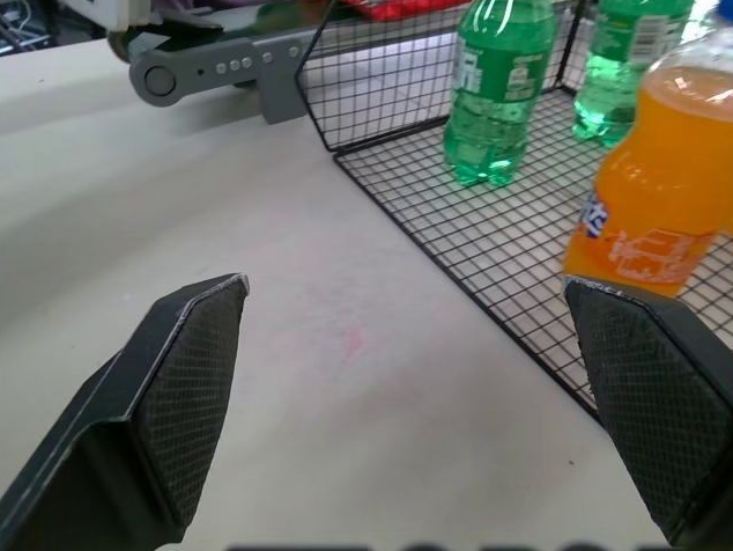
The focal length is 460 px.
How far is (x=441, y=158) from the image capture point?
1.259ft

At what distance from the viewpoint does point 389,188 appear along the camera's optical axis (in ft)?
1.162

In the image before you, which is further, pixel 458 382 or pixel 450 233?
pixel 450 233

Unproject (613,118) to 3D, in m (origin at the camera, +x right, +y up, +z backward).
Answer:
(0.195, 0.124, -0.360)

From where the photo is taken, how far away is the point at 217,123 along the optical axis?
1.375ft

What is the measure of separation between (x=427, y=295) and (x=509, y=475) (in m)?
0.110

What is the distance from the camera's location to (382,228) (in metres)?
0.319

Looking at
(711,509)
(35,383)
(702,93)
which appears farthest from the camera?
(35,383)

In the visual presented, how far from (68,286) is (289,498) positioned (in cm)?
19.3

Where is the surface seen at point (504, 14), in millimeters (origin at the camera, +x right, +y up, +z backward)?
(81, 153, -266)

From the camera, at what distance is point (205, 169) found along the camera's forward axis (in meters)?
0.369

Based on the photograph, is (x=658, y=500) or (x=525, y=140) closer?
(x=658, y=500)

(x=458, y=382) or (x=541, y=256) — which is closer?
(x=458, y=382)

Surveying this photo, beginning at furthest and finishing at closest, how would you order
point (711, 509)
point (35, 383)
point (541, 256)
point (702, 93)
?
1. point (541, 256)
2. point (35, 383)
3. point (702, 93)
4. point (711, 509)

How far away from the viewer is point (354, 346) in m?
0.245

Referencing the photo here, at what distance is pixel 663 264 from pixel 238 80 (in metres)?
0.326

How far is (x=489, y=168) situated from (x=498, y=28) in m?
0.094

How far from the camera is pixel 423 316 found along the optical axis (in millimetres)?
261

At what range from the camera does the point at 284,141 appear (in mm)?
400

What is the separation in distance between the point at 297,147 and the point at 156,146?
12.5 centimetres

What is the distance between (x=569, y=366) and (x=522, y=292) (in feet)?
0.181

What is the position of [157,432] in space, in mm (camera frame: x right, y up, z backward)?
(-28, -21, -61)

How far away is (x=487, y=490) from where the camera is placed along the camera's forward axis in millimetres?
192
